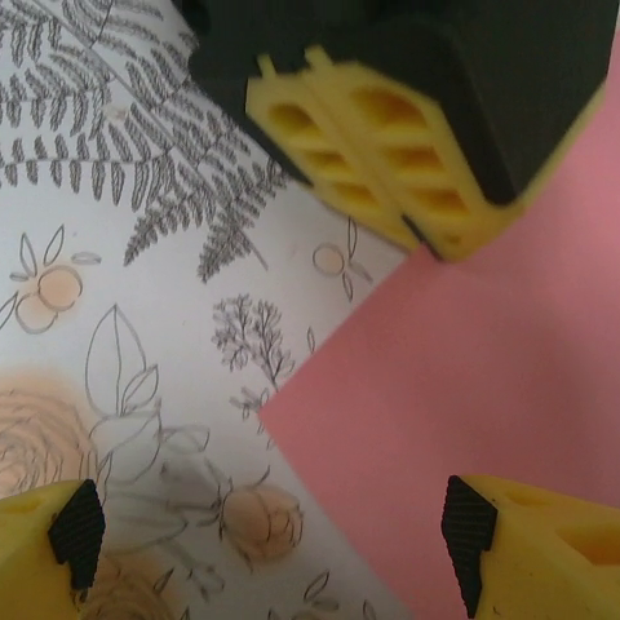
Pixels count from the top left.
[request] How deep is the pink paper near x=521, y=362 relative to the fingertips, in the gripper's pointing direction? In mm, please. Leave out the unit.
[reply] 41
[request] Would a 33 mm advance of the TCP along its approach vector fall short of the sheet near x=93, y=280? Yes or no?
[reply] yes
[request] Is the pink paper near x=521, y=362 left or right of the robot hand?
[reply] right
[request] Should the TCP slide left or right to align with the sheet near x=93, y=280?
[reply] left
